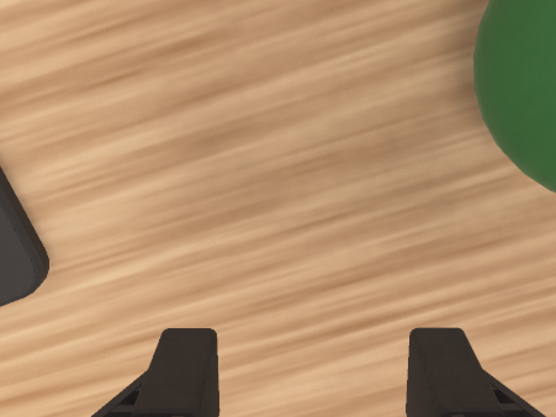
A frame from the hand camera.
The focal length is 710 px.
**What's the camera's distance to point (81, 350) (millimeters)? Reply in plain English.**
227 mm or so.

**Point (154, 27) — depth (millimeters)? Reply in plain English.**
Approximately 195 mm.

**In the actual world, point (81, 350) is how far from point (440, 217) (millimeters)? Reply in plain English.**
Best guess: 119 mm.

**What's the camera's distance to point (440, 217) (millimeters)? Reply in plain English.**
Maybe 207 mm.

